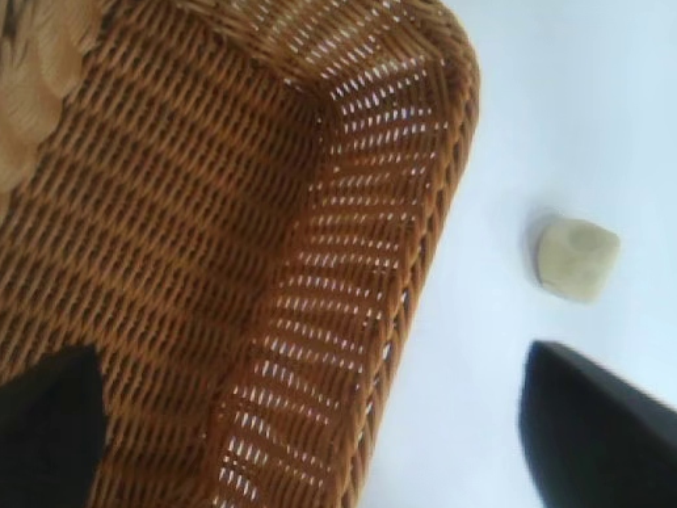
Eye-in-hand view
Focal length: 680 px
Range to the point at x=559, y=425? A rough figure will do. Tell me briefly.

Approximately 11 centimeters.

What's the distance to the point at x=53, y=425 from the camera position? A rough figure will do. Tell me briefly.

Around 10 centimeters.

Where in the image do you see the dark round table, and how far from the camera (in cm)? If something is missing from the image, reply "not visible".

not visible

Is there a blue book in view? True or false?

false

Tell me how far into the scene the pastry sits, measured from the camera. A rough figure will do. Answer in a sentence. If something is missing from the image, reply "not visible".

I'd say 49 centimeters.

